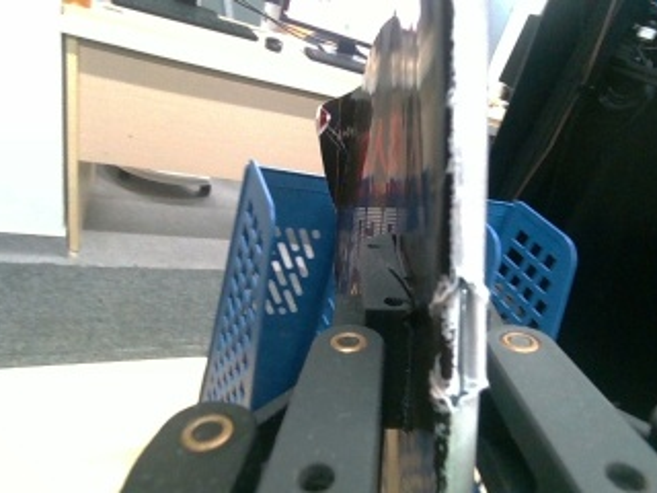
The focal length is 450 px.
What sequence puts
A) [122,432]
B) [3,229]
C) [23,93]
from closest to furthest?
[122,432] < [23,93] < [3,229]

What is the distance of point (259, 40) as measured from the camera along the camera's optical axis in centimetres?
150.8

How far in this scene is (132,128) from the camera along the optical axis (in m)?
1.319

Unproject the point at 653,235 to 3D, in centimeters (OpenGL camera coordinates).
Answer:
(95.3, 3.3, -123.2)

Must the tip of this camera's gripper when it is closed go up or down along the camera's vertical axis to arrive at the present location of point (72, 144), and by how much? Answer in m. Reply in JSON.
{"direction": "up", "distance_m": 0.292}

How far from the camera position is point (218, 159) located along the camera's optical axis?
145.2 cm

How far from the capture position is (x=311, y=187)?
1.082 feet

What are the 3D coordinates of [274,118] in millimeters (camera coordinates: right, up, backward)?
(-170, 409, -1428)

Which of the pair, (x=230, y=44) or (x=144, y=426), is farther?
(x=230, y=44)

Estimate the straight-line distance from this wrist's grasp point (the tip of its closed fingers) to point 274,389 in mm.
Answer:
356

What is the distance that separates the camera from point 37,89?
1.188 metres

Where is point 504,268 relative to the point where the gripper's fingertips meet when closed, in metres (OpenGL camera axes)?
(0.149, -0.014, -0.302)

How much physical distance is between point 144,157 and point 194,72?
299 millimetres

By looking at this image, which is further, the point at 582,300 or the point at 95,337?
the point at 582,300

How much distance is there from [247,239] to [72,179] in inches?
49.89

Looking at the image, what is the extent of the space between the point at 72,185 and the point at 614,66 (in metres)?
1.681

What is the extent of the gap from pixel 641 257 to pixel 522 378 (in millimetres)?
1501

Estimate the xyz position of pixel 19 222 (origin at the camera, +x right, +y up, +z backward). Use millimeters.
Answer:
(-917, 71, -1377)

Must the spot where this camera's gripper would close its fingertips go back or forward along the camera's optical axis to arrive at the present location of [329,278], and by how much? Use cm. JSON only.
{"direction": "forward", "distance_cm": 26.5}

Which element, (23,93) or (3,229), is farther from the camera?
(3,229)

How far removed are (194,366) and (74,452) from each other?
13.2 cm

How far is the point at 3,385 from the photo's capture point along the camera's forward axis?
41.2 cm

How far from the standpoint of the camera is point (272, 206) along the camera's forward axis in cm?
25.0

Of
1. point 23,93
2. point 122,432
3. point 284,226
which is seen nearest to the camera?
point 284,226

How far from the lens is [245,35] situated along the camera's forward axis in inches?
57.89

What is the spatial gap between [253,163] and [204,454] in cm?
25.3

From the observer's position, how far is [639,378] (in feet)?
4.034
